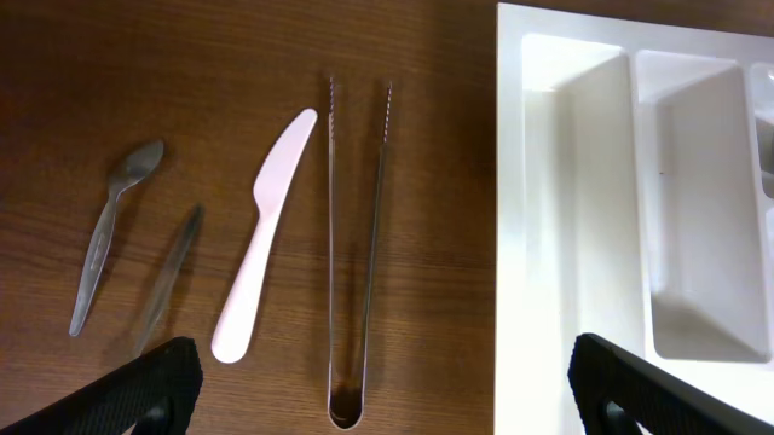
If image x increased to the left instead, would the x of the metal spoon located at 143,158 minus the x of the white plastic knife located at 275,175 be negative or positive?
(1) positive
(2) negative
1
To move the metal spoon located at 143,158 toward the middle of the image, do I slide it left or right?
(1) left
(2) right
2
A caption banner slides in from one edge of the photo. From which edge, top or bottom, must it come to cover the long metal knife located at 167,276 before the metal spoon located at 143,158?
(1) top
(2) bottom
2
